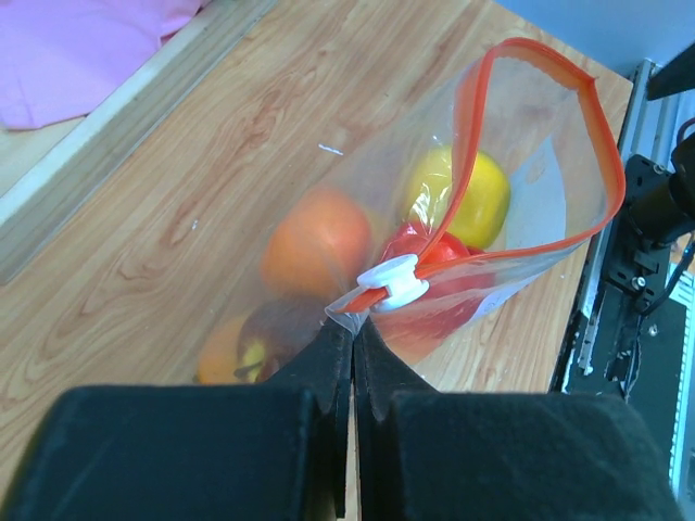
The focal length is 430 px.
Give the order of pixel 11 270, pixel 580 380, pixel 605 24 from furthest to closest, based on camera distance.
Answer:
pixel 605 24, pixel 580 380, pixel 11 270

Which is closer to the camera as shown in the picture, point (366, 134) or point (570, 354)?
point (570, 354)

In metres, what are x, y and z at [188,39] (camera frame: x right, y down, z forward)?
(-0.151, -0.205, 0.383)

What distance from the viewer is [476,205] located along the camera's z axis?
25.1 cm

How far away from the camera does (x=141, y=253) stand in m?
0.352

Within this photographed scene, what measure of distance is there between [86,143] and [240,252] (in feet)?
0.471

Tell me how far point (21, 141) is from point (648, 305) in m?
0.623

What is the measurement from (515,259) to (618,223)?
15.71 inches

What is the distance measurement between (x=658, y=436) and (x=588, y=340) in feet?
0.340

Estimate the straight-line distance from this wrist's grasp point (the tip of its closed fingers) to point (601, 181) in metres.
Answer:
0.143

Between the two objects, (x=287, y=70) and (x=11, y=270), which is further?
(x=287, y=70)

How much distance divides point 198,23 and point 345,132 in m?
0.172

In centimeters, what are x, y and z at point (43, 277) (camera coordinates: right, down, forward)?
(-24.2, 1.0, 32.7)

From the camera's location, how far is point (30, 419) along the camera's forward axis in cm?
29.1

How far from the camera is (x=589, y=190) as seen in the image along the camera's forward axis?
20.7cm

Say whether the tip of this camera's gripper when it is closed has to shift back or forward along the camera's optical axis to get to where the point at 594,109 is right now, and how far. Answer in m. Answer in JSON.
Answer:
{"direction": "forward", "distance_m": 0.064}

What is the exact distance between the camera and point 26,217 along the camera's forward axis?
0.994 feet

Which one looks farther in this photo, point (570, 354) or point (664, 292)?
point (664, 292)

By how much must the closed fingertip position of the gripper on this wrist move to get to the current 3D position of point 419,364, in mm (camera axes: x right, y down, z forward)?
(58, 68, 220)

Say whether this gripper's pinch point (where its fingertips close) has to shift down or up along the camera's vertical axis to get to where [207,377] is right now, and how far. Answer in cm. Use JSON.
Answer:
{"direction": "down", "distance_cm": 6.6}

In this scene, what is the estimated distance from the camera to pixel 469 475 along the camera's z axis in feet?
0.100

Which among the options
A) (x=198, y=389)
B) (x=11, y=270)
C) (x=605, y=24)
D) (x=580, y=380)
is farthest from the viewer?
(x=605, y=24)

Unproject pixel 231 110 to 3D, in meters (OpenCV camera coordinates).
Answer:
(-0.124, -0.156, 0.428)

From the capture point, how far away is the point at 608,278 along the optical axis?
0.450m

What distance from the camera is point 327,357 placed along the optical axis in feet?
0.319

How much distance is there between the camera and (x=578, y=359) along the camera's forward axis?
0.409m

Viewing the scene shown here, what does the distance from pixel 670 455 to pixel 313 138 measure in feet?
1.500
